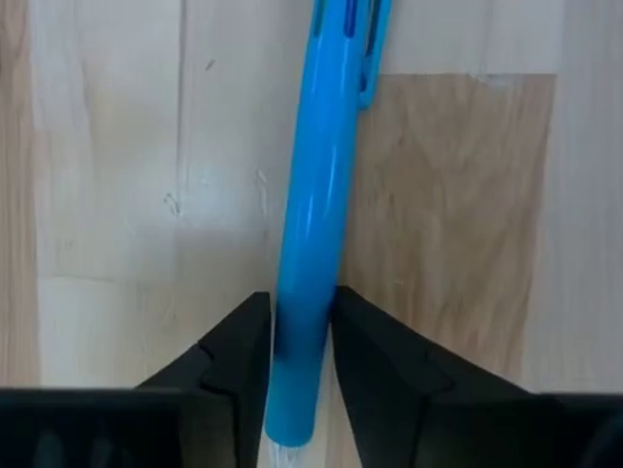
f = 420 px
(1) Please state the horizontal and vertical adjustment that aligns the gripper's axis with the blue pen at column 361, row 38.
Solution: Right 0.9 cm, then up 6.4 cm
